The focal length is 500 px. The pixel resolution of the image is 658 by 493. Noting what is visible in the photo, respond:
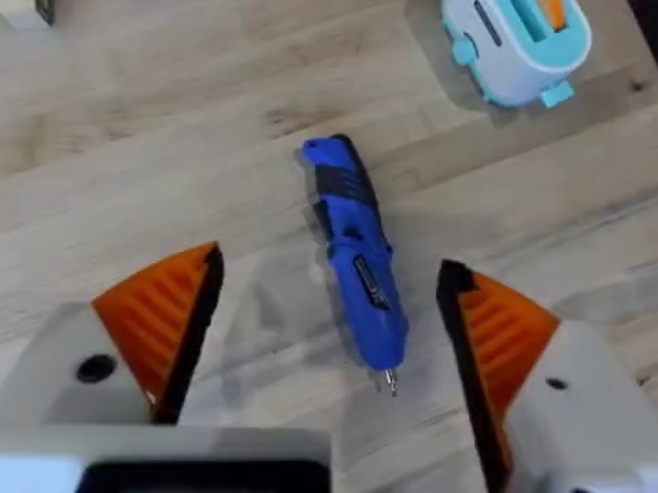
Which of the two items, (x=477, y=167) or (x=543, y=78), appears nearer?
(x=543, y=78)

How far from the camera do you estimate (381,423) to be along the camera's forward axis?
43.4 cm

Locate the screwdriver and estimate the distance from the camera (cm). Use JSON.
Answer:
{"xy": [357, 267], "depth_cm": 40.5}

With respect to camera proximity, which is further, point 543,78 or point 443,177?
point 443,177

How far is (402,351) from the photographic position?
1.335ft

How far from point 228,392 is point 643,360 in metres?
0.373

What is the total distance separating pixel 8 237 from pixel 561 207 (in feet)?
1.615

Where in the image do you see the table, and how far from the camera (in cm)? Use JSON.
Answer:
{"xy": [124, 151], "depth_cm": 44.0}

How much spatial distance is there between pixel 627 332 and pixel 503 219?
0.151 meters

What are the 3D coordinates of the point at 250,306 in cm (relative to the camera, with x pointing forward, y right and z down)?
(43.5, -6.9, 5.2)

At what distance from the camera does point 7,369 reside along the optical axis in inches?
16.20

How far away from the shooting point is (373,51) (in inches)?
18.57

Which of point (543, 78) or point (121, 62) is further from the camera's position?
point (121, 62)

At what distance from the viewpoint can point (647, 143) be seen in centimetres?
48.7

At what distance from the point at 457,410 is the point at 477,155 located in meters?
0.231

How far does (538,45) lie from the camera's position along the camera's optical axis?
1.266 feet

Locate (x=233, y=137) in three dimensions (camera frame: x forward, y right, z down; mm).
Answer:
(450, -86, -99)

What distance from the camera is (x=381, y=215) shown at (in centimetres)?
45.4

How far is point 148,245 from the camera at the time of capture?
433mm
